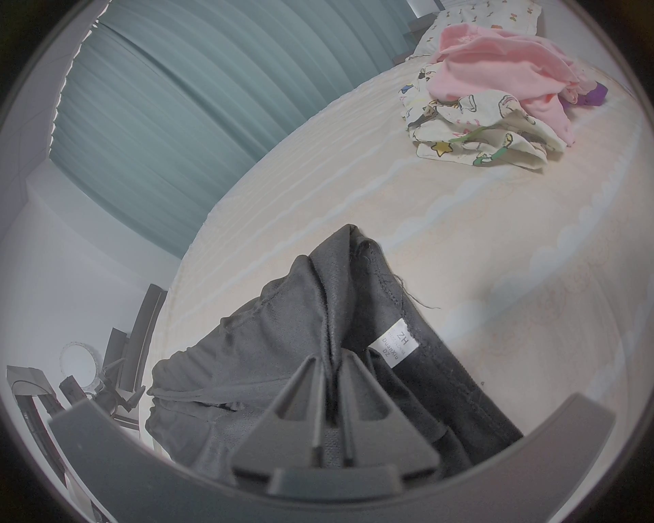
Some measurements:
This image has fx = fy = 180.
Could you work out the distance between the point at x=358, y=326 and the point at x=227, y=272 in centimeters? About 27.8 cm.
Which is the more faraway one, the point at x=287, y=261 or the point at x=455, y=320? the point at x=287, y=261
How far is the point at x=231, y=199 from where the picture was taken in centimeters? 74.2 cm or so.
